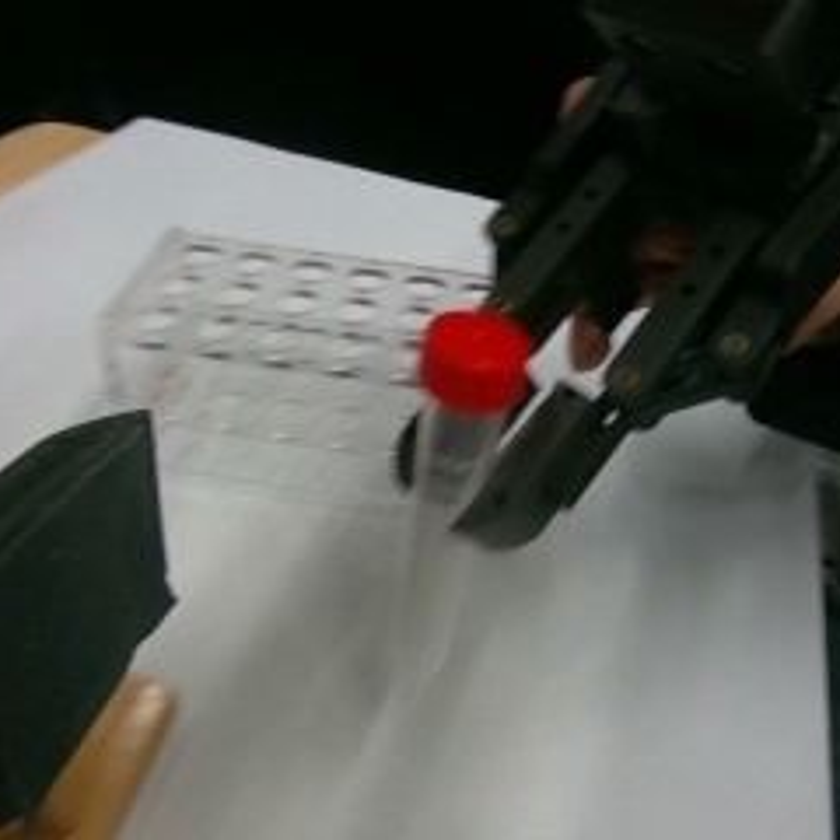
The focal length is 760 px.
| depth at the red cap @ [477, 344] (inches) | 5.6 |
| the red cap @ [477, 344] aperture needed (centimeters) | 2.0 |
